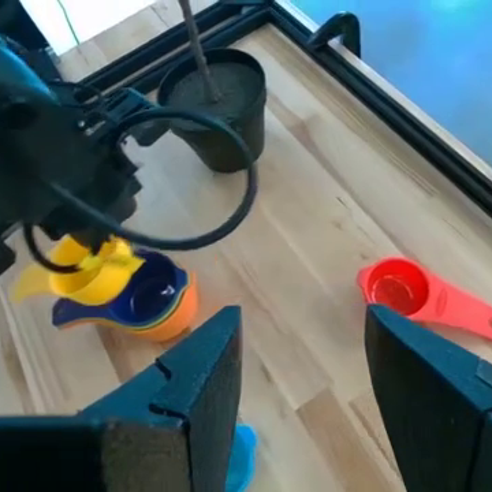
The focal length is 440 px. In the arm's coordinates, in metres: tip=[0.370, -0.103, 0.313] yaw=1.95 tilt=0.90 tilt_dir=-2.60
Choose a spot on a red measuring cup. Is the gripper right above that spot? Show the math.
Red measuring cup: at (399, 284)
Going straight down, the gripper lands at: (352, 449)
Gap right in the image ≈ 0.058 m
Gap up in the image ≈ 0.143 m
Image right, in the arm's axes = (cos(yaw), sin(yaw)) = (cos(1.95), sin(1.95)) = (-0.370, 0.929)
Image up, in the arm's axes = (-sin(yaw), cos(yaw)) = (-0.929, -0.370)
Move = gap right * image right + gap up * image up = 0.058 * (-0.370, 0.929) + 0.143 * (-0.929, -0.370) = (-0.154, 0.001) m
Goal = tip + move = (0.370, -0.103) + (-0.154, 0.001) = (0.216, -0.102) m
Length of the move = sqrt((-0.154)^2 + 0.001^2) = 0.154 m
Lined up (within 0.02 m)? 0.154 >= 0.02, so no
